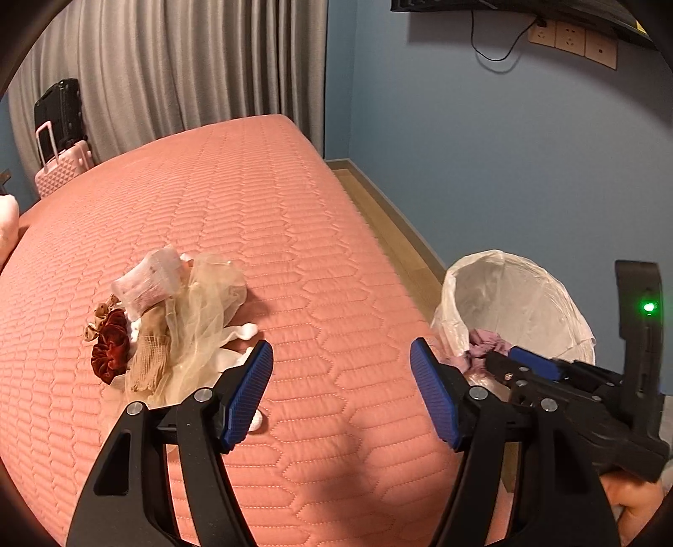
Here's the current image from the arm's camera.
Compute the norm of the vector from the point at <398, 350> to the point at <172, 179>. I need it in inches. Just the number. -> 23.6
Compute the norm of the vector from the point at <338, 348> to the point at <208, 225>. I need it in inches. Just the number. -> 10.9
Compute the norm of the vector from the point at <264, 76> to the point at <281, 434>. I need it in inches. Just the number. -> 62.7
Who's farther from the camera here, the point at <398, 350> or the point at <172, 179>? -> point at <172, 179>
